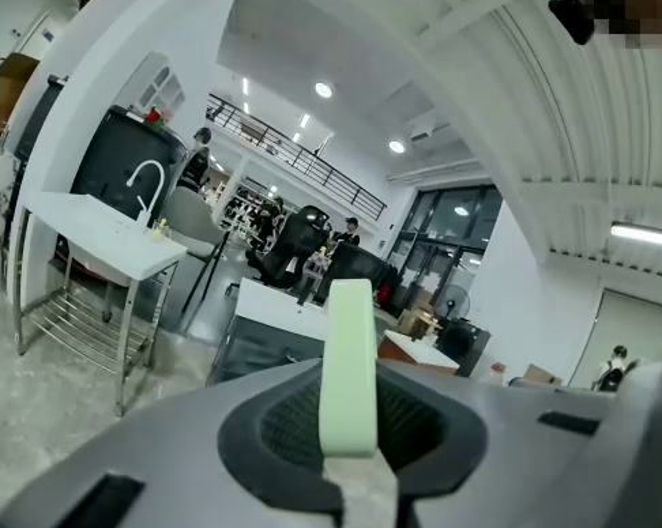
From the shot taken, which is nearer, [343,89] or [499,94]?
[499,94]

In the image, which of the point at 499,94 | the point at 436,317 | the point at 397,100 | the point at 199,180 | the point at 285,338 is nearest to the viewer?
the point at 285,338

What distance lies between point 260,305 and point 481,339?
3.54 m

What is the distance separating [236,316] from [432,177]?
7229 millimetres

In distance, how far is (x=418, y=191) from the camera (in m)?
6.97

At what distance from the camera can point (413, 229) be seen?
664.1 cm

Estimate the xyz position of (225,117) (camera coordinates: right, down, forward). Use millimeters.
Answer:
(-3519, -4726, 5482)

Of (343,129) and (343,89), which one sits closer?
(343,89)

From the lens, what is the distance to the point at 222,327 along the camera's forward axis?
56.38 inches

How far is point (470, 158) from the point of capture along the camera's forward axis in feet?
15.10

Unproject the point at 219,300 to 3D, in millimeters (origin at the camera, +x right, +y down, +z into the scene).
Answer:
(-1032, 337, 1796)

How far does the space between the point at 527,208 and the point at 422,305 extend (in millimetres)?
3392

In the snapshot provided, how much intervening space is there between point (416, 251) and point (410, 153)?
3549 millimetres

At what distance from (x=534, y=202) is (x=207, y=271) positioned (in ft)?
13.58

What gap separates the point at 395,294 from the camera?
19.954 feet

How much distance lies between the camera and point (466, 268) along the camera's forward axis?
4449 millimetres

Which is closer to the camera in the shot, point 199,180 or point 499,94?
point 499,94

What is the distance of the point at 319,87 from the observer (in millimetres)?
4812

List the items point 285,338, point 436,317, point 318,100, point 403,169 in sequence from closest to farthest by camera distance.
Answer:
point 285,338 → point 436,317 → point 318,100 → point 403,169

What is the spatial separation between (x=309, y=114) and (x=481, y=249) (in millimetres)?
6572

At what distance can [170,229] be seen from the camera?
1174 mm

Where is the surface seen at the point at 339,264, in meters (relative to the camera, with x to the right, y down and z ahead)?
(0.078, 0.006, 1.830)

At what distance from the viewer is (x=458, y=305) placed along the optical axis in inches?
152.28
